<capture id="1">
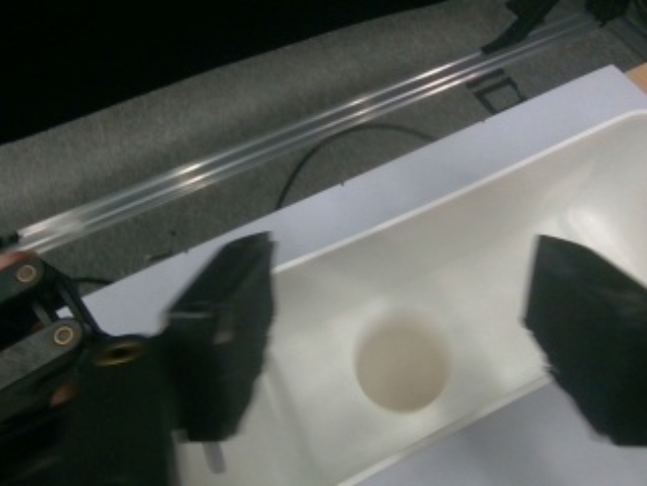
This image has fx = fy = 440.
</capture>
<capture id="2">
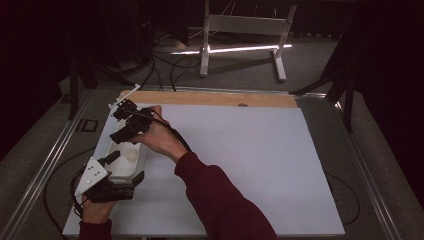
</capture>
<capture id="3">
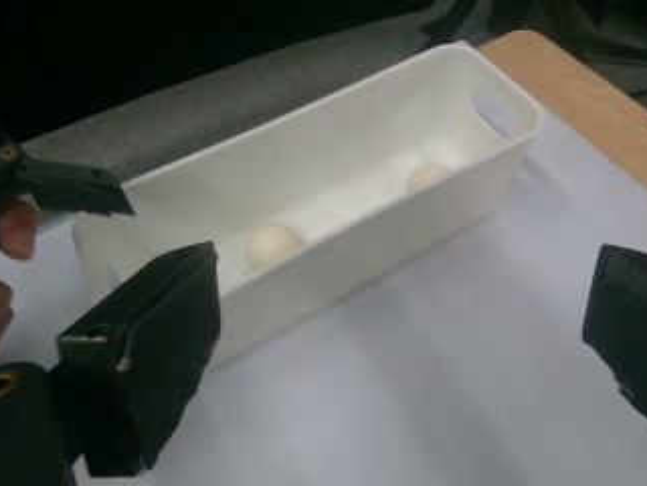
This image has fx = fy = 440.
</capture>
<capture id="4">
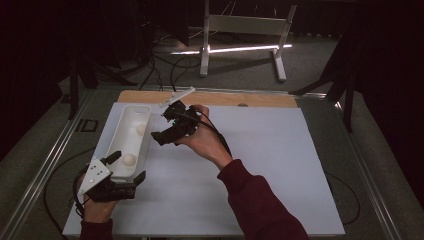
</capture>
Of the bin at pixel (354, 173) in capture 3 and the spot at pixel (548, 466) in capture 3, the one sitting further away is the bin at pixel (354, 173) in capture 3.
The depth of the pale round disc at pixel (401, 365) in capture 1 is 0.27m.
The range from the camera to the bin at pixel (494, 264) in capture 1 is 0.28m.
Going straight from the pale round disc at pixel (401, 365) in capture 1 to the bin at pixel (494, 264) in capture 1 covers 0.09m.
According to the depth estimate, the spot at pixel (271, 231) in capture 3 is 0.34m from the camera.
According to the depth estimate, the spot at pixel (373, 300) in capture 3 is 0.31m from the camera.
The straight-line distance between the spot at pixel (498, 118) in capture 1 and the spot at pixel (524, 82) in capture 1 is 1.00m.
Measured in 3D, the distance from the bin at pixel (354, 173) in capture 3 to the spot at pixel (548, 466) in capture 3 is 0.24m.
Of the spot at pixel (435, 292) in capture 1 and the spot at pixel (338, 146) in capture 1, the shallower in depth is the spot at pixel (435, 292) in capture 1.
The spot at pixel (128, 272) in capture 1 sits 1.11m from the camera.
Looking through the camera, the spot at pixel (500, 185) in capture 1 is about 0.22m away.
